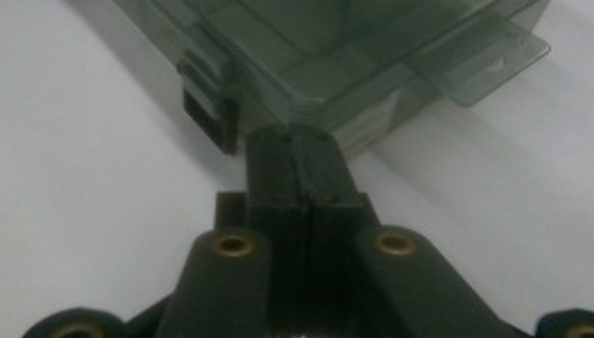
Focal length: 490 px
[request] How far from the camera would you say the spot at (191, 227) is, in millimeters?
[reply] The camera is 154 millimeters from the spot at (191, 227).
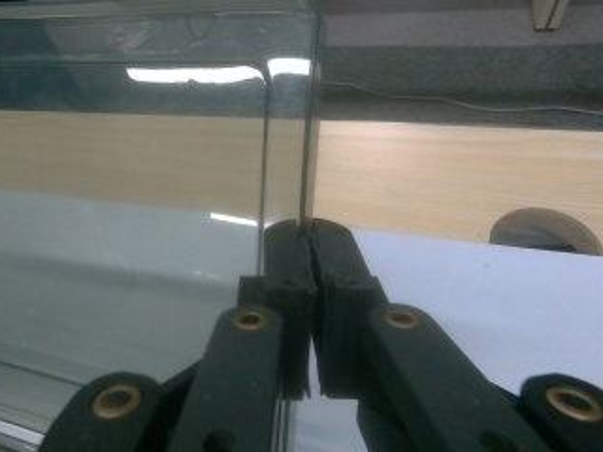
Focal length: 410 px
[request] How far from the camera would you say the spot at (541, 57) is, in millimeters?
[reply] The camera is 1279 millimeters from the spot at (541, 57).
